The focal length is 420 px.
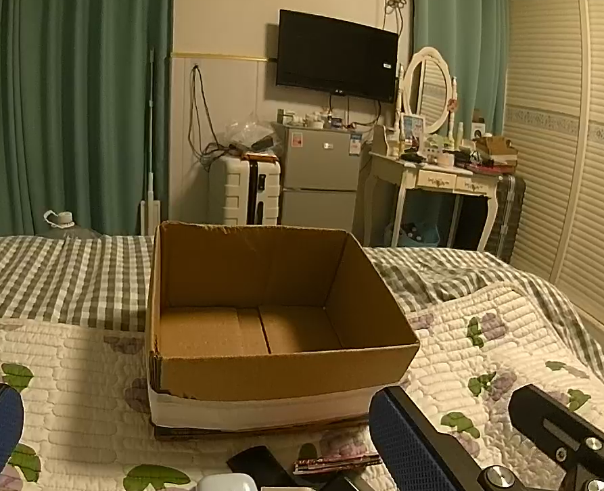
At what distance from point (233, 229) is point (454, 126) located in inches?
97.17

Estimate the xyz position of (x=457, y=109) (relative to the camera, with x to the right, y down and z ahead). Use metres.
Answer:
(1.054, -0.871, 2.491)

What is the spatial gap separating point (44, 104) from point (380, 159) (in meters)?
1.88

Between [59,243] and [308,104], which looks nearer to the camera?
[59,243]

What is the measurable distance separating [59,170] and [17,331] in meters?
2.03

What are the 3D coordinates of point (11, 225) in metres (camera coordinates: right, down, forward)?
(-1.600, -0.134, 1.914)

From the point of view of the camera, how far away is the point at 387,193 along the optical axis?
2332mm

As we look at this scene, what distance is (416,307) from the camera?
56.3 cm

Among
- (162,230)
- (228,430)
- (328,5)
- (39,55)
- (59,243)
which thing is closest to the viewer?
(228,430)

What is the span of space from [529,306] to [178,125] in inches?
78.26

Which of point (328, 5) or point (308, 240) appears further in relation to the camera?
point (328, 5)

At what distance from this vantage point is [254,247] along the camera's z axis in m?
0.45

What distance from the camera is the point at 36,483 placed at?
0.22 meters

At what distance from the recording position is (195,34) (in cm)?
199.2

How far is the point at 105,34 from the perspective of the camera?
1.83m

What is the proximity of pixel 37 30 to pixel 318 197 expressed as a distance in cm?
177.3

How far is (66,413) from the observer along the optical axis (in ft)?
0.97

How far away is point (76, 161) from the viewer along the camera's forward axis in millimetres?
2003

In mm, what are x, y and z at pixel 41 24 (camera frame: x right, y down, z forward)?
(-1316, -1251, 1700)

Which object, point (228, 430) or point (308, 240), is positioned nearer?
point (228, 430)

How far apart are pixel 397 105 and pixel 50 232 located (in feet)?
6.50

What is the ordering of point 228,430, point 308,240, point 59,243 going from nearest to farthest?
point 228,430, point 308,240, point 59,243

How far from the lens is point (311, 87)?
2.21 metres
